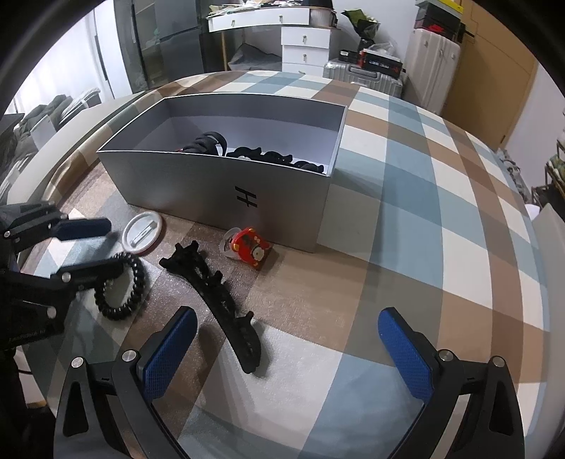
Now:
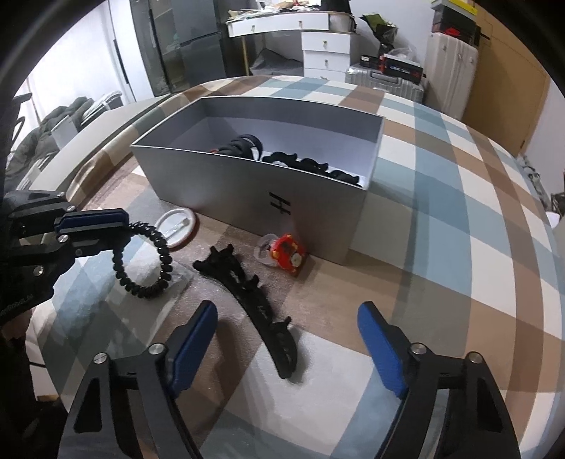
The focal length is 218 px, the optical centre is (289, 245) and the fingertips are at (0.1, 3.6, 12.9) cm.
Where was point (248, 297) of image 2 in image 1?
[211, 292]
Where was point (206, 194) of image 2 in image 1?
[172, 193]
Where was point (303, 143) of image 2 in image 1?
[268, 136]
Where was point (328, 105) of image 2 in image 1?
[297, 99]
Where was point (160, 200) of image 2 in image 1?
[127, 204]
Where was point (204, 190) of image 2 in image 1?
[170, 190]
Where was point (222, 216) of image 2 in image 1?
[188, 214]
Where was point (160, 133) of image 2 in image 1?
[125, 137]
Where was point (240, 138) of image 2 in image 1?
[204, 136]
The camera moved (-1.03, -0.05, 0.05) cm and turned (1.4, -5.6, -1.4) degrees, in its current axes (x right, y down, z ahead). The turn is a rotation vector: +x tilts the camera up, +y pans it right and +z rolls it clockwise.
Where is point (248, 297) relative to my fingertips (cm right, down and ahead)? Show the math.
Same point in image 1: (211, 292)
Lens distortion: too large to triangulate
Estimated depth ≈ 12.0 cm
Right of the camera = (x - centre x) × depth / focal length = (248 - 289) × 12.0 / 218 = -2.3 cm
Down from the camera = (y - centre y) × depth / focal length = (297 - 245) × 12.0 / 218 = 2.9 cm
Offset = (right, down, depth) - fingertips = (-2.3, 2.9, 12.0) - (0.1, 3.6, 12.9) = (-2.4, -0.7, -0.9) cm
Would closing now pinch that exact spot? maybe
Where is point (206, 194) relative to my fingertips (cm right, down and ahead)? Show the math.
Same point in image 1: (172, 193)
Lens distortion: too large to triangulate
Estimated depth ≈ 13.8 cm
Right of the camera ≈ -5.6 cm
Down from the camera ≈ -3.5 cm
Offset = (right, down, depth) - fingertips = (-5.6, -3.5, 13.8) - (0.1, 3.6, 12.9) = (-5.7, -7.1, 0.9) cm
Would closing now pinch that exact spot? no
